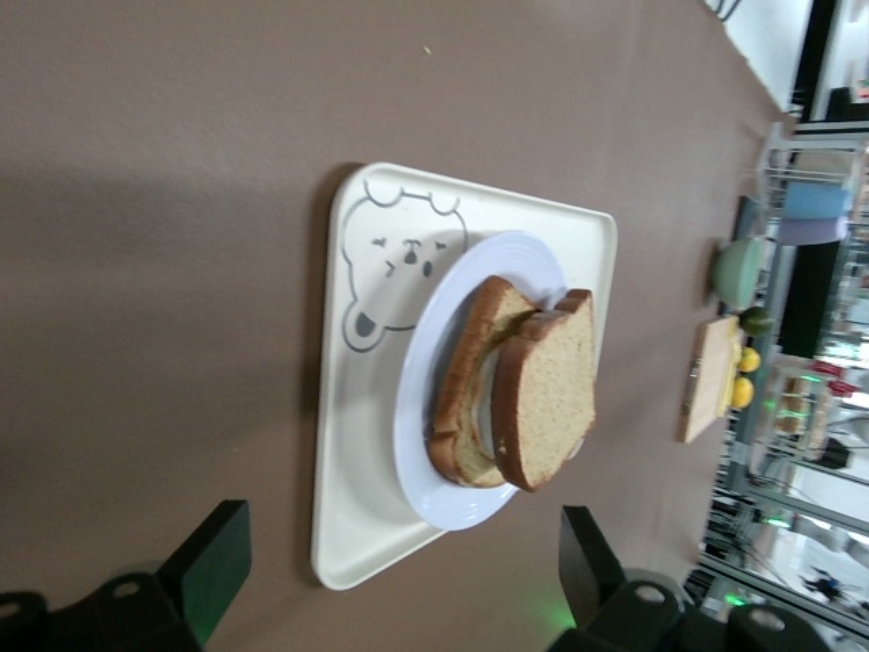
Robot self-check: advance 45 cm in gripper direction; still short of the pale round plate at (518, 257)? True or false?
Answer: False
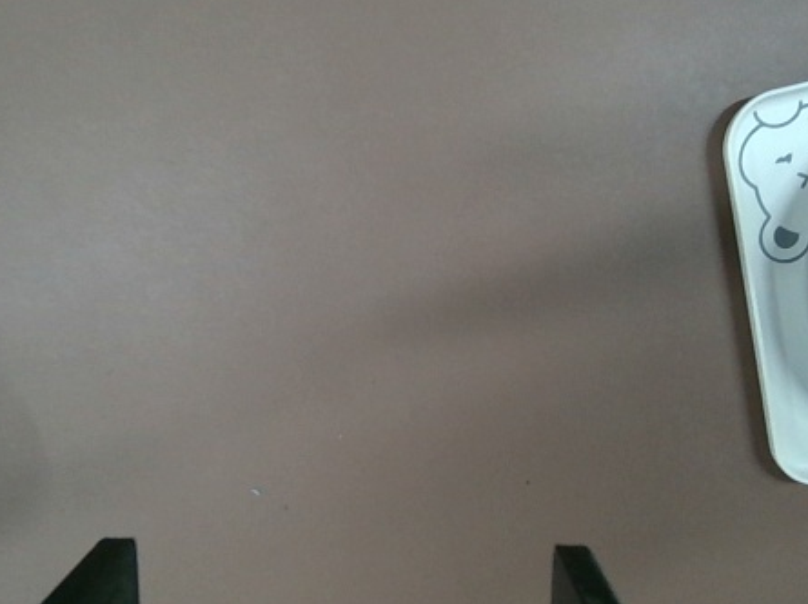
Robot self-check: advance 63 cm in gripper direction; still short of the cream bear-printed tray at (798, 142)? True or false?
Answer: False
